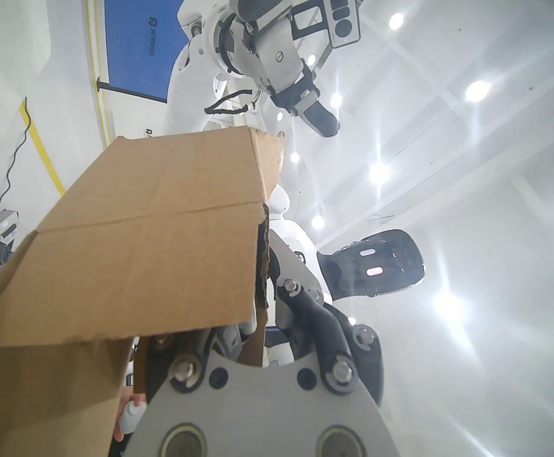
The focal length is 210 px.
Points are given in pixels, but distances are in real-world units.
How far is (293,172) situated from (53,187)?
4826 millimetres

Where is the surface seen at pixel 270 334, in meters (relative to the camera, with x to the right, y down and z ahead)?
(0.013, 0.212, 0.428)

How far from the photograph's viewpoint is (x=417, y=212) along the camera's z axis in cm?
381.6

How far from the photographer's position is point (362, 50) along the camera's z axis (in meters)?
4.045

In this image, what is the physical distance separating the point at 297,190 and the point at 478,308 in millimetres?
4157

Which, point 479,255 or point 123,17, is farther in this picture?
point 479,255

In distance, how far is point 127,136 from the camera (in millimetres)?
3264

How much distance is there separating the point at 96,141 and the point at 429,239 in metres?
5.475

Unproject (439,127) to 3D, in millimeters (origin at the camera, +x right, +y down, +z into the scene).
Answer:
(3035, -1837, 3399)

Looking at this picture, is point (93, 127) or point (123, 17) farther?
point (93, 127)

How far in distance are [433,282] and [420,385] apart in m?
1.775

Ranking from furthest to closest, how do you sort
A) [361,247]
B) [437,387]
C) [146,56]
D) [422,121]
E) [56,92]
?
[422,121] → [437,387] → [146,56] → [56,92] → [361,247]

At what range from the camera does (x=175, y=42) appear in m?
2.270

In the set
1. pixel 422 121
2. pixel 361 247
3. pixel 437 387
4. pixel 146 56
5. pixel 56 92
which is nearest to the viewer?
pixel 361 247

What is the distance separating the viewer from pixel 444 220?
3.371 meters

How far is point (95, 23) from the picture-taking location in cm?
194.3

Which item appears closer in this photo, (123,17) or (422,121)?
(123,17)

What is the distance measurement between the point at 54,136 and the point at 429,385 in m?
5.811

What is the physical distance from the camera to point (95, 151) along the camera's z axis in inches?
107.27

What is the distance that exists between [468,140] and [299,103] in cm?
446.8

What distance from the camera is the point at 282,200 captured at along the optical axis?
0.621m

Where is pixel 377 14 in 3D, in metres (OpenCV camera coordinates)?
(2.124, -4.108, 3.532)

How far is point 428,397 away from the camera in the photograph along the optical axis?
315.7 cm
